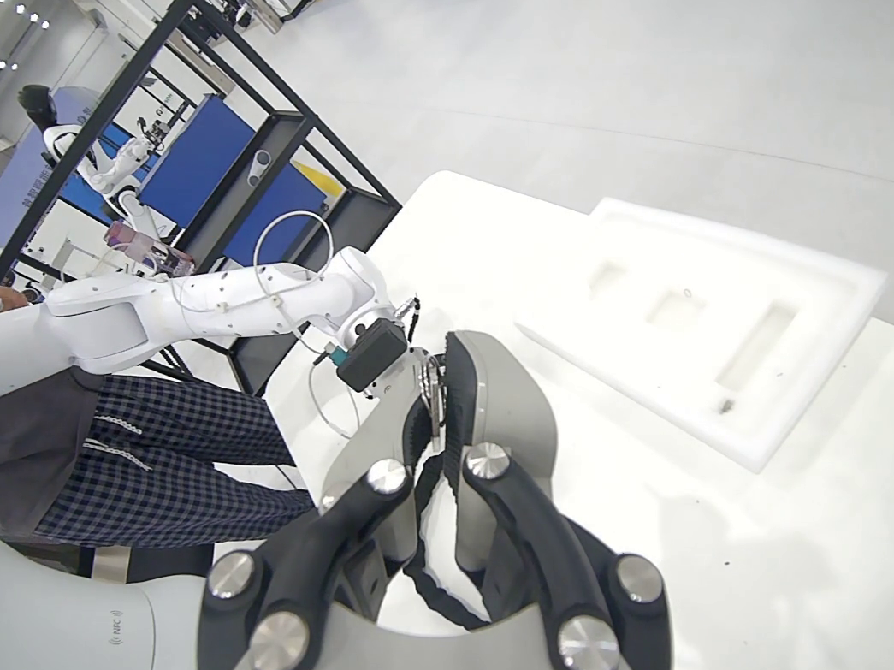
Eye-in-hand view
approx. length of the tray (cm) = 29.7
